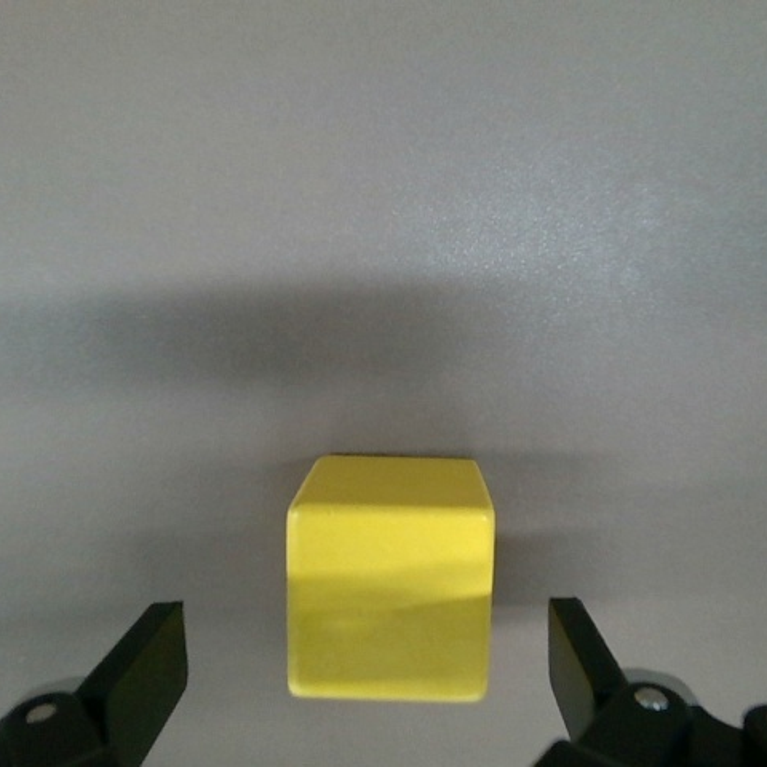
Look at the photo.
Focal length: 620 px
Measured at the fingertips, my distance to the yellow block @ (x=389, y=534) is 2.9cm.
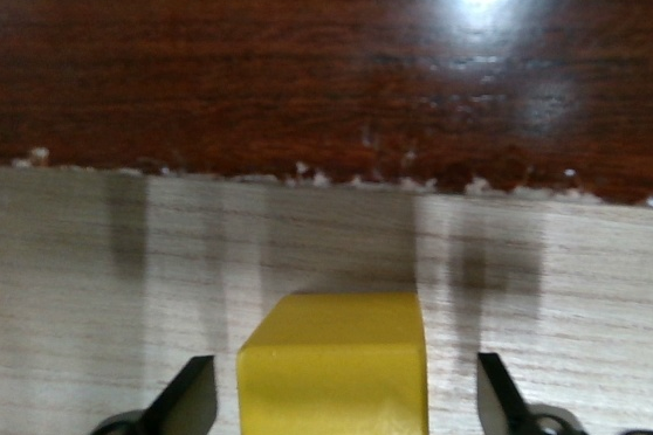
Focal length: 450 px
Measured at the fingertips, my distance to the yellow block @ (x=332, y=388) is 5.2cm.
